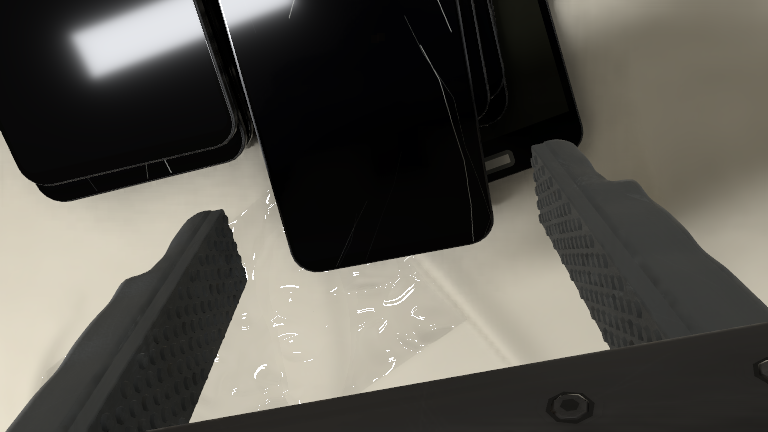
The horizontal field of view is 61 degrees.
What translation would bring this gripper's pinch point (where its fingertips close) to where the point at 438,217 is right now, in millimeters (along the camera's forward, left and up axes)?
(26, -18, -1)

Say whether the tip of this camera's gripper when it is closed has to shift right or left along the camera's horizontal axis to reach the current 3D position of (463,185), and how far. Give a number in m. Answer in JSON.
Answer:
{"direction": "right", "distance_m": 0.025}

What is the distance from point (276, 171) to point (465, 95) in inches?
2.48

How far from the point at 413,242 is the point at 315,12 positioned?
3.08 inches

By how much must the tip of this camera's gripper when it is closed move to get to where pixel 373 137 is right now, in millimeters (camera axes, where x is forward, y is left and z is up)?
(16, 3, 24)

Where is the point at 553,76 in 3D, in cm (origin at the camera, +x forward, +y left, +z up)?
(21.3, -5.5, 4.5)

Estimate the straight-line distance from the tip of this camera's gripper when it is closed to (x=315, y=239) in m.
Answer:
0.038

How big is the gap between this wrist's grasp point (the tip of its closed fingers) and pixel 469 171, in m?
0.036

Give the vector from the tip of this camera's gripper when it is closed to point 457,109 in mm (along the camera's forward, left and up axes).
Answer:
(12, -23, 32)

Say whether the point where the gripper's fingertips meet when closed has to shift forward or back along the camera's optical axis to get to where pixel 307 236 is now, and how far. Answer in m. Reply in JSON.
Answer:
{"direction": "forward", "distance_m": 0.029}

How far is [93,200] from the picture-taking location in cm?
24.1

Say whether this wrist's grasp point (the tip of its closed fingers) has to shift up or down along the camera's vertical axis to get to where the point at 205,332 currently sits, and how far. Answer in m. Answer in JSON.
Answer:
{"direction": "down", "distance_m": 0.028}

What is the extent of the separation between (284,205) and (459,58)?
71mm

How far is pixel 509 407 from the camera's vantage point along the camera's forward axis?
0.068 metres

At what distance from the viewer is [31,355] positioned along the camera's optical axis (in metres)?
0.264

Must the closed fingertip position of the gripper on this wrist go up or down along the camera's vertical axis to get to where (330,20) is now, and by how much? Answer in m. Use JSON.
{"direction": "up", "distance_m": 0.056}

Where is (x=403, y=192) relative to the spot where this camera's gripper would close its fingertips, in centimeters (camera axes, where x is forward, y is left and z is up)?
(2.3, -0.6, 0.7)

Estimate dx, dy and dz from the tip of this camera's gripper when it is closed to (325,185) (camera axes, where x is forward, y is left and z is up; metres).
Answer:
(0.022, 0.018, 0.010)

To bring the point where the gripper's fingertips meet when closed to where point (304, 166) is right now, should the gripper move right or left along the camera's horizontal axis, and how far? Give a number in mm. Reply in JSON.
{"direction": "left", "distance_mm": 25}

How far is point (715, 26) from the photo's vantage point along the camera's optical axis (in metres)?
0.216
